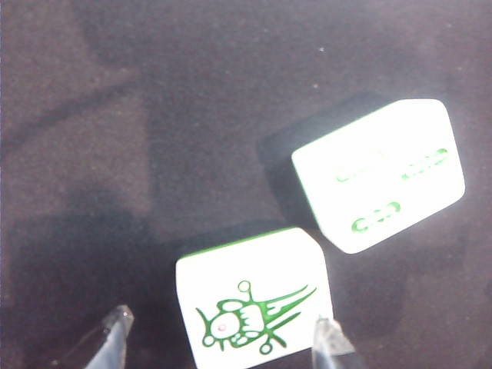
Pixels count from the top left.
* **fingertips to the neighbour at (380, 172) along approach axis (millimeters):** 27
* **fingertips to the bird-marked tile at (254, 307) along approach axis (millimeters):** 8
